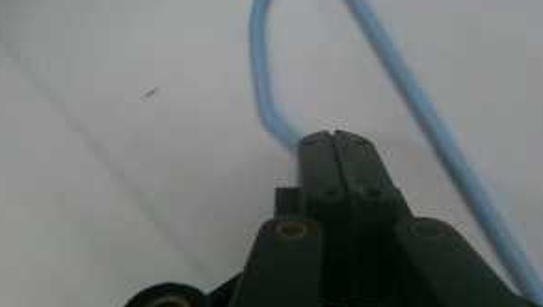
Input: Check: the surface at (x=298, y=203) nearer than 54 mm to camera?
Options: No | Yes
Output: No
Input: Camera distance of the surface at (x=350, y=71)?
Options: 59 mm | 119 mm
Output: 119 mm
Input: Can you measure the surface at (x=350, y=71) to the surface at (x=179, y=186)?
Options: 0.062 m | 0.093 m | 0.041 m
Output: 0.062 m
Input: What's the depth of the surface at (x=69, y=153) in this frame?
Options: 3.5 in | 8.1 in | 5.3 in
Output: 5.3 in
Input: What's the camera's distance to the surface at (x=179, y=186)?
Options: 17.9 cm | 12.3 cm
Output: 12.3 cm
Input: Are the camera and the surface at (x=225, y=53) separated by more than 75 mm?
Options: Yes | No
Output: Yes
